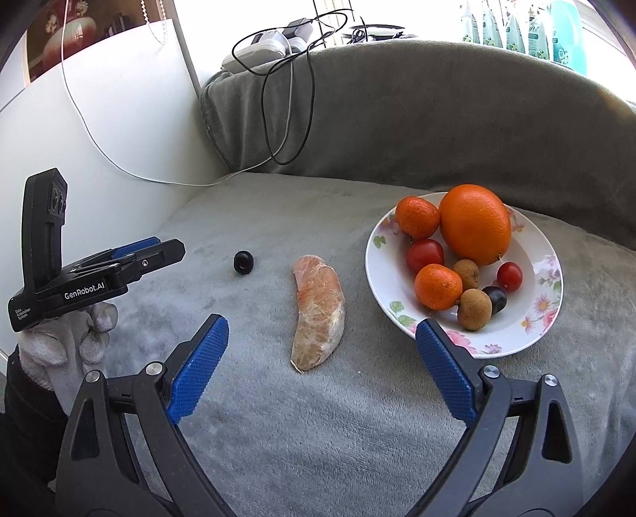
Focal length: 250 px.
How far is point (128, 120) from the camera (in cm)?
27.5
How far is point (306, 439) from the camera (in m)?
0.125
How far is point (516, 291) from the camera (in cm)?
15.5
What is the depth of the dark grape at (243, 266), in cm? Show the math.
Physical span ≈ 2.6 cm
Edges: (243, 250), (243, 275)
Span in the image = 275 - 250 = 25 px
Depth = focal length × physical span / span in the image = 250 × 2.6 / 25 = 26.0 cm
